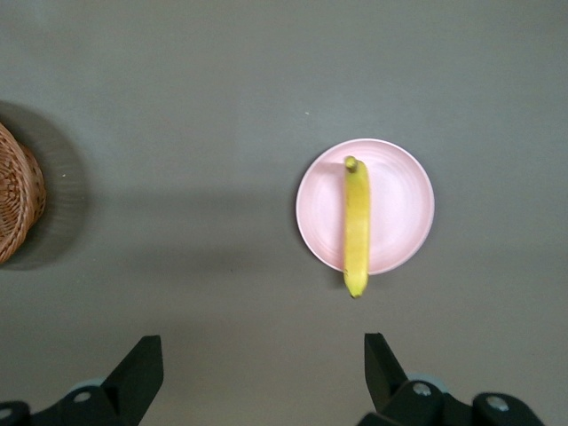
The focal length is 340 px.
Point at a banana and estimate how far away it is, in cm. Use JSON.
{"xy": [357, 226], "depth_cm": 49.8}
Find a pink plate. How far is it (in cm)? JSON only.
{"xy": [403, 199], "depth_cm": 50.5}
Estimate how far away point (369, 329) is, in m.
0.54
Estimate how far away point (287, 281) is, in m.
0.53
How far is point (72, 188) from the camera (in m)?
0.51
